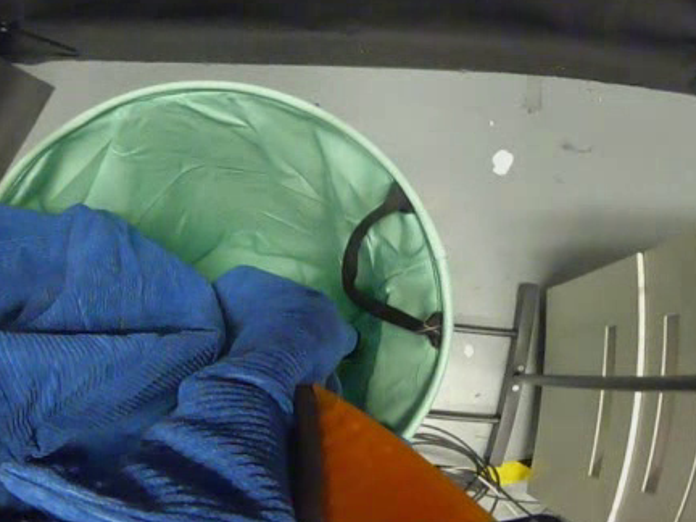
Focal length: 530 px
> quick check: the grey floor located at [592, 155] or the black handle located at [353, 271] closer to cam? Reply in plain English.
The black handle is nearer.
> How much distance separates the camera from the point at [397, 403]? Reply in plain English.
It's 13.8 in away.
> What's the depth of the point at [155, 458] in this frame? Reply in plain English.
The point at [155, 458] sits about 4.4 in away.
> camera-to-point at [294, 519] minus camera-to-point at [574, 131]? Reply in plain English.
Looks like -36.7 in.
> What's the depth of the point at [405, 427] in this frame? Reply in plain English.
I'd say 12.9 in.
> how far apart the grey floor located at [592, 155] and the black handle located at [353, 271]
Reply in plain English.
I get 32.2 in.
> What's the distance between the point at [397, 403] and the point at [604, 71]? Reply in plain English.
Approximately 44.3 in.
